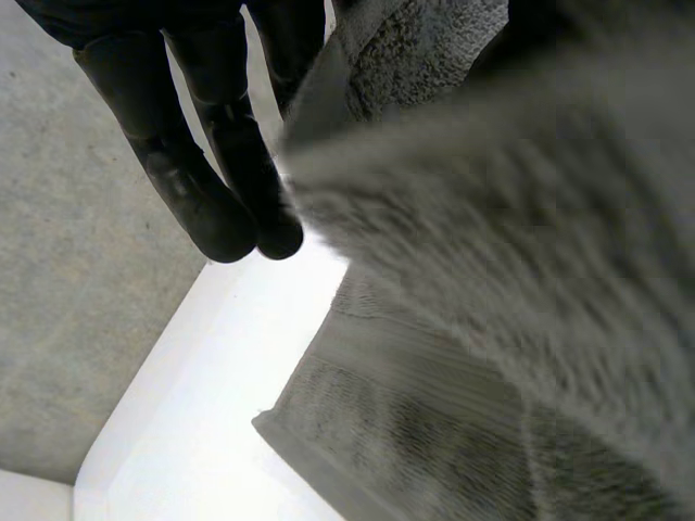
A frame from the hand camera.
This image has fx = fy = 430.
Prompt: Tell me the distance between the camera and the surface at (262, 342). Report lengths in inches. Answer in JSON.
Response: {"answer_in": 16.7}

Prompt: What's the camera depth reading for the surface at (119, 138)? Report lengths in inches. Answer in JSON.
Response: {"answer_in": 22.4}

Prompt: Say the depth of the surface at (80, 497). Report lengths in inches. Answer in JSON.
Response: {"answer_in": 20.9}

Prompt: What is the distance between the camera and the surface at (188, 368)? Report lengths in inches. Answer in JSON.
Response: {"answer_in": 19.8}

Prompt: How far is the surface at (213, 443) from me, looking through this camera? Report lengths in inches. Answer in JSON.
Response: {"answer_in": 15.4}

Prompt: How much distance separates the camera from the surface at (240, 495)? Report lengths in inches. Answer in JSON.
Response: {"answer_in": 12.9}

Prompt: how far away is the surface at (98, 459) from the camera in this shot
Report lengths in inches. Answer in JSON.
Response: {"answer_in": 21.8}

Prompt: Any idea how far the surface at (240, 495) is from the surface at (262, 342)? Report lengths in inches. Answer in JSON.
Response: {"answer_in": 5.5}

